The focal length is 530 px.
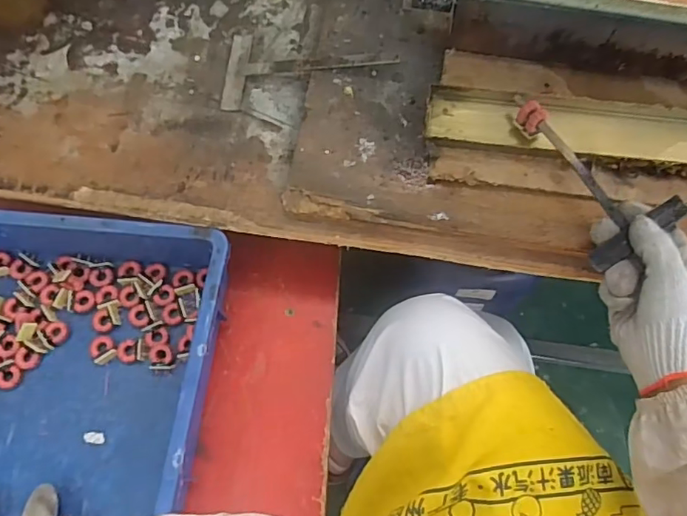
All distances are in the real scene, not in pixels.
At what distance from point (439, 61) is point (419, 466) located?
1.262 feet

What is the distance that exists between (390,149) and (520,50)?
15.8 centimetres

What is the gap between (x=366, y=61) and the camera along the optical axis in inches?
20.42

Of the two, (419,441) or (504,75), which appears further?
(504,75)

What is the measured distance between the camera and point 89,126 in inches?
21.47

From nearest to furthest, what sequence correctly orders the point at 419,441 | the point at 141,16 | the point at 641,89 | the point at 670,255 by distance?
the point at 670,255 < the point at 419,441 < the point at 641,89 < the point at 141,16

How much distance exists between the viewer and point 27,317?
1.801 feet

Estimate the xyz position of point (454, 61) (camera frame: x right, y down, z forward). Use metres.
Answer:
(0.112, -0.197, 0.523)

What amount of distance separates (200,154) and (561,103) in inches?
13.89

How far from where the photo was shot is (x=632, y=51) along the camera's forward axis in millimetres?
464

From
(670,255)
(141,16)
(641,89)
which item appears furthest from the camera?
(141,16)

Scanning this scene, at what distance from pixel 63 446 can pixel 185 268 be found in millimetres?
195

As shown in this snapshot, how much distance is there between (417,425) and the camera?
1.439 feet

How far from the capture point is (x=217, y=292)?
0.48m

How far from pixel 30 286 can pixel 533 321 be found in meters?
0.99

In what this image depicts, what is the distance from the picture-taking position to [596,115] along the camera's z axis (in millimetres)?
498

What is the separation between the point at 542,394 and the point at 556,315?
0.78 metres

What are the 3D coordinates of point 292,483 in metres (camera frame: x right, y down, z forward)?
(-0.046, 0.208, 0.495)

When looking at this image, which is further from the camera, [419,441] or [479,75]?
[479,75]

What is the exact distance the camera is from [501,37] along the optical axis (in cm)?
48.4

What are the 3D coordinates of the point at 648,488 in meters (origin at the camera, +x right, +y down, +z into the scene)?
(0.233, 0.176, 0.383)

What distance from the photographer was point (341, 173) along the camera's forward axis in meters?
0.49

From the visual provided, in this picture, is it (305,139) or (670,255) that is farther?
(305,139)
